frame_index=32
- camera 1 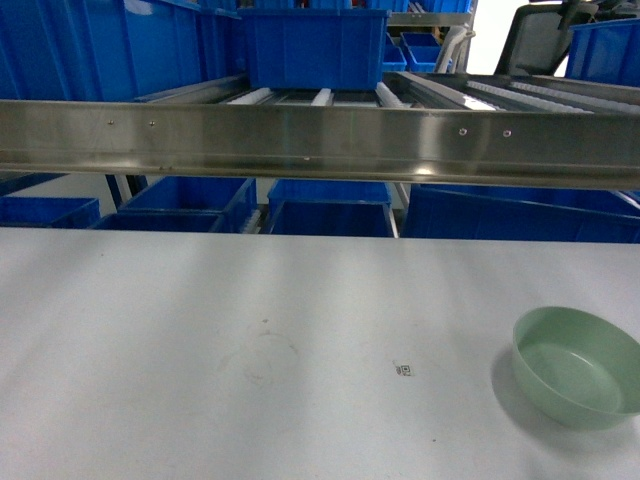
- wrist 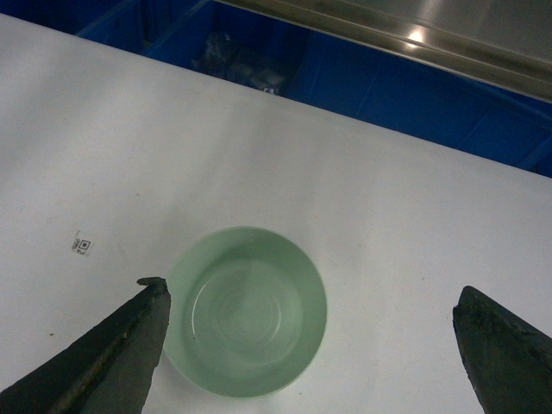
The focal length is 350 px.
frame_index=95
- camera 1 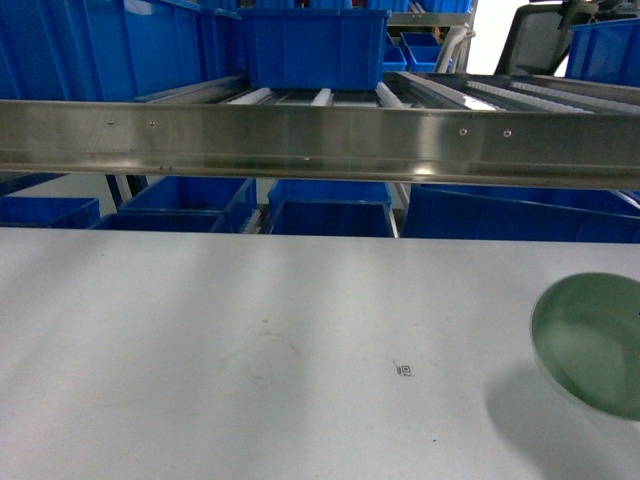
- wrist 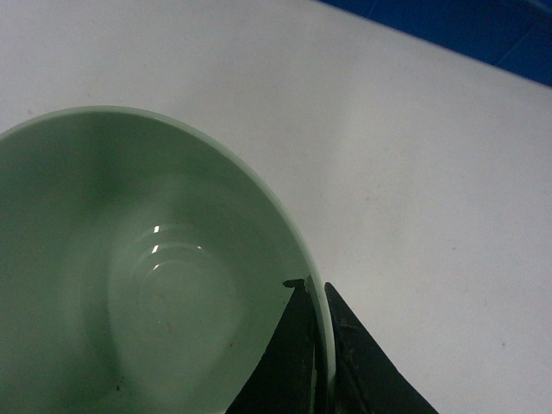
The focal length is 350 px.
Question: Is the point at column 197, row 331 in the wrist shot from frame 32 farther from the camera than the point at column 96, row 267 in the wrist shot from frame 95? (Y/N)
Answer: Y

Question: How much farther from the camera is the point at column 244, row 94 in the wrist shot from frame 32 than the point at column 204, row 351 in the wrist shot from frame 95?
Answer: 263 millimeters

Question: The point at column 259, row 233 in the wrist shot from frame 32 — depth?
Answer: about 273 millimeters

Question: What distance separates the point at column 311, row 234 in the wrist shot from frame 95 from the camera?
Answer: about 198 millimeters

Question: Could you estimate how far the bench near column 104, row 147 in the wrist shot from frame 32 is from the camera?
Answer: about 337 millimeters

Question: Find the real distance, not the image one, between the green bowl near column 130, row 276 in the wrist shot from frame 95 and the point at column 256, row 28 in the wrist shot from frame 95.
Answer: about 189 millimeters

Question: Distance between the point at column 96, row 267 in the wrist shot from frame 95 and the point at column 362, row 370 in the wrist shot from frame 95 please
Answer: about 106 millimeters

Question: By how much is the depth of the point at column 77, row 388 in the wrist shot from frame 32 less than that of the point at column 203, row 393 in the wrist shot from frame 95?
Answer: 63 millimeters

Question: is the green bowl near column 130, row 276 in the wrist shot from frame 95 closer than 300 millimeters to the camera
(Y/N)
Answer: Y

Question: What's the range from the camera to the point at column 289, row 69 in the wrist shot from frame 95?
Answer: about 231 millimeters

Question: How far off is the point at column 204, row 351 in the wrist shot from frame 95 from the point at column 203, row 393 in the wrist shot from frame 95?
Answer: about 15 millimeters

